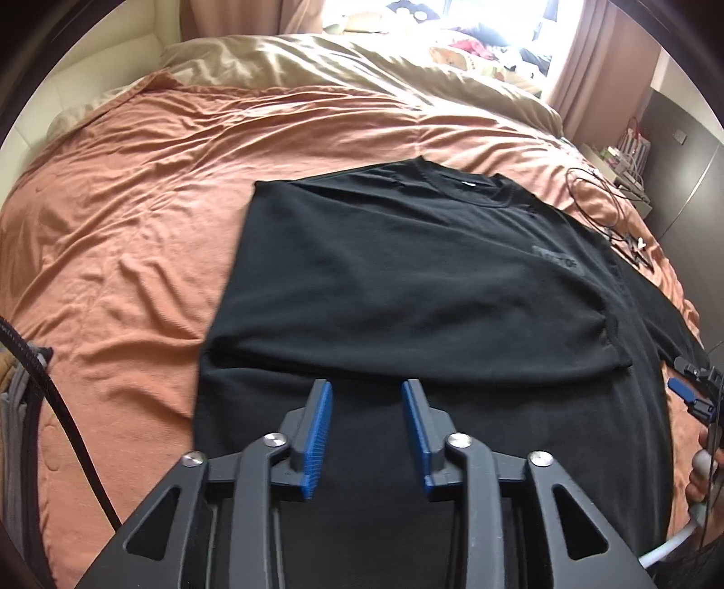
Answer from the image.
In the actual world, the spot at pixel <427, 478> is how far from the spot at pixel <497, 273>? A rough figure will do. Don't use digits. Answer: twenty-seven centimetres
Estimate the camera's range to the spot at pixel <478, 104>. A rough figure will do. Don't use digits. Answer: sixty-seven centimetres
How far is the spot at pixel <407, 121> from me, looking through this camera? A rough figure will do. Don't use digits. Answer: forty-five centimetres
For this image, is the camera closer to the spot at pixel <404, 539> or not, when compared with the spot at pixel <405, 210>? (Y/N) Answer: Y
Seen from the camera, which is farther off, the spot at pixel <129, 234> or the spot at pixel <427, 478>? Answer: the spot at pixel <129, 234>
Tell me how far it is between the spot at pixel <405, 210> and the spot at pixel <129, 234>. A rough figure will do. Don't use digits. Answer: thirty-nine centimetres
